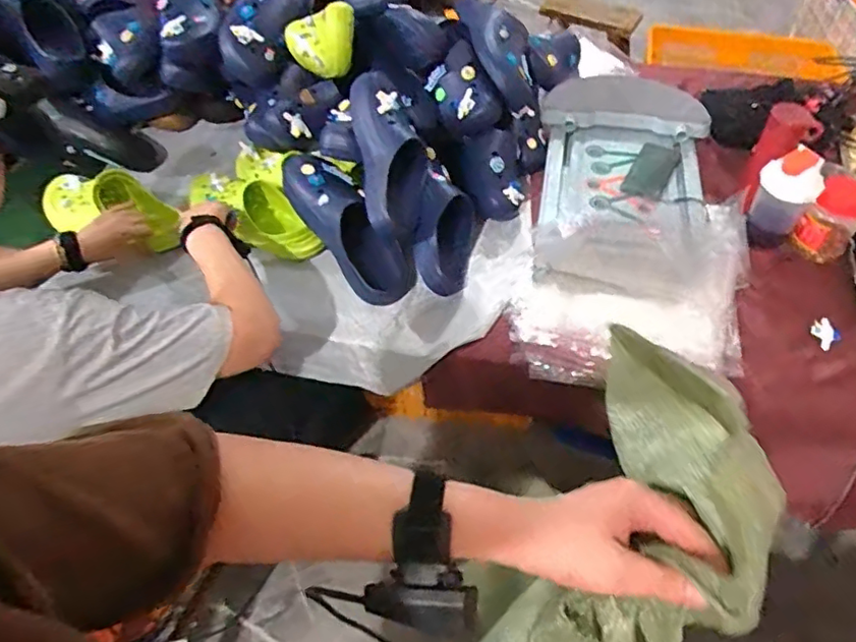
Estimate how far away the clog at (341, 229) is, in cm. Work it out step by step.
Opposite edges: (292, 154), (400, 299)
True size: about 30.3 cm
Size in the image = sqrt((400 - 292)^2 + (299 - 154)^2) = 181 px
Focal length: about 600 px
Depth = focal length * true size / size in the image = 600 * 30.3 / 181 = 100.4 cm
